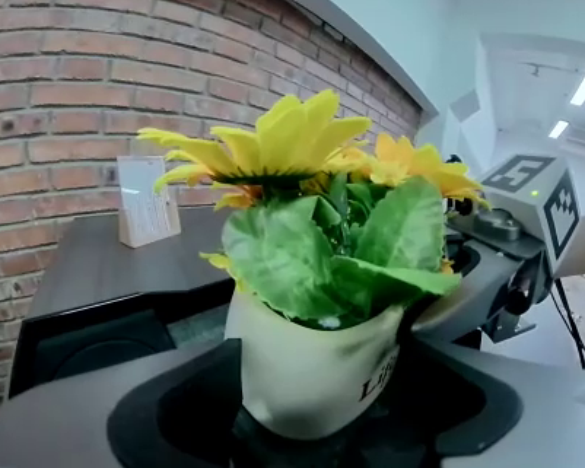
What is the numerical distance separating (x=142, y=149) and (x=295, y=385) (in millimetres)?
574

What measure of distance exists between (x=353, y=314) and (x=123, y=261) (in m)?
0.318

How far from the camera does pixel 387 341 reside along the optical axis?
76 millimetres

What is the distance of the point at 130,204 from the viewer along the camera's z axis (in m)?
0.313

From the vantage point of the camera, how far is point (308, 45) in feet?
2.012

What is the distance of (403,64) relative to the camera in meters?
0.763

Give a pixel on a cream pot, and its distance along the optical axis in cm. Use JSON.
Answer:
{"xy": [311, 371], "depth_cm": 7.3}

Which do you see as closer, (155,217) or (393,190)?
(393,190)

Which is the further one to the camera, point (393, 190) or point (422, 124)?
point (422, 124)

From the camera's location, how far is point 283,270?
0.257 ft

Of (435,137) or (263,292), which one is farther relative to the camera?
(435,137)

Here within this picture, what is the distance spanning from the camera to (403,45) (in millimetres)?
716

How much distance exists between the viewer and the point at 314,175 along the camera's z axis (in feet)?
0.272

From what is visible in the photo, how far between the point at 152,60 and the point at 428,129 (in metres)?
1.530

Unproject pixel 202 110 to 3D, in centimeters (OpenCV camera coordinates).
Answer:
(-23.4, -31.2, 50.8)

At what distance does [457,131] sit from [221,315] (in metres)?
1.905

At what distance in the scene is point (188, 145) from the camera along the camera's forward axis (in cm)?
7.0

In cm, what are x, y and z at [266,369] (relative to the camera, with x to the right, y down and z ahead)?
(-1.1, 5.3, 7.9)
